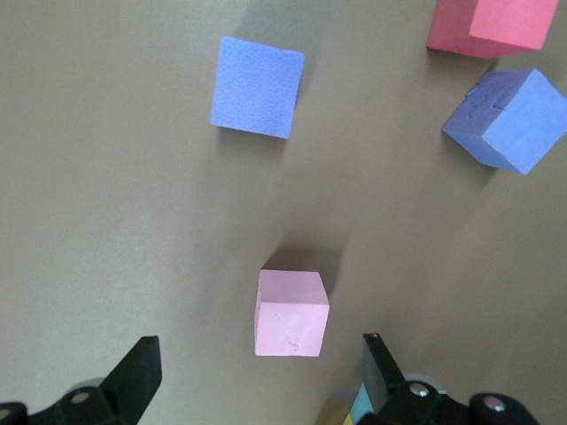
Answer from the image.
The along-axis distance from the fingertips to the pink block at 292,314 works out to 14.1 cm.
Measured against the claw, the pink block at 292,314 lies right.
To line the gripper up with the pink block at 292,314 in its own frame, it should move 1.9 cm right and 4.8 cm down.
